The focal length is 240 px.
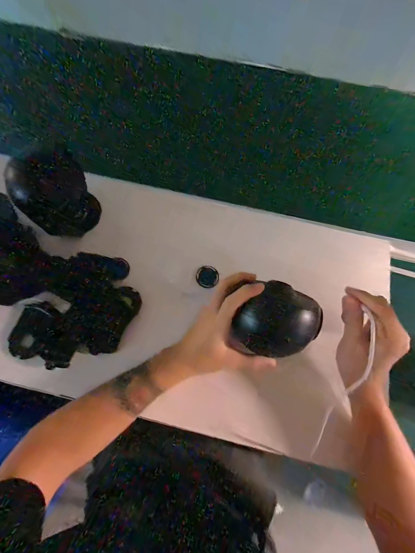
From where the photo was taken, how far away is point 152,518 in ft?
1.007

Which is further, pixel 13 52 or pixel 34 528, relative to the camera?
pixel 13 52

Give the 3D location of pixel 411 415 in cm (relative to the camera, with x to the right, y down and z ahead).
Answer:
(39.0, 26.7, 46.0)

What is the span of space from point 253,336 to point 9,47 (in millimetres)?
610

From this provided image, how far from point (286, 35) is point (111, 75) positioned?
0.673 metres

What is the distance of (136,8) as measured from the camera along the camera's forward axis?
2.495ft

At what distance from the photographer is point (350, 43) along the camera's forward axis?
0.808m

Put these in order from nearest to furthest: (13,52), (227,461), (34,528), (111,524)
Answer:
(34,528)
(111,524)
(227,461)
(13,52)

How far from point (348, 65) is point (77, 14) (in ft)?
2.872

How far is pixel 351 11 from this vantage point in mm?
768

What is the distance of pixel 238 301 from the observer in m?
0.281

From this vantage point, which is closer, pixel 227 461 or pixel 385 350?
pixel 385 350

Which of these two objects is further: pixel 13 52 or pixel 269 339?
pixel 13 52

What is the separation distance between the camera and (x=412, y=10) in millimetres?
703

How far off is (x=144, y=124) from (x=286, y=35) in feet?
2.094

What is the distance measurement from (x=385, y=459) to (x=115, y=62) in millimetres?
841

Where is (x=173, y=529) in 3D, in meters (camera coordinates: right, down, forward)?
(-0.044, 0.324, 0.307)

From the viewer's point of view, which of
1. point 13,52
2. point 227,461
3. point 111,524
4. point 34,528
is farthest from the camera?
point 13,52

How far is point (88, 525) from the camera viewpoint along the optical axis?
281mm

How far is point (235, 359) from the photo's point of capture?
12.17 inches

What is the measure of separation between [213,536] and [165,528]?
0.062 metres

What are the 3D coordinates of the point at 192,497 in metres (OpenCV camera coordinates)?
(-0.021, 0.302, 0.328)

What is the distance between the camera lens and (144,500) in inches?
12.34
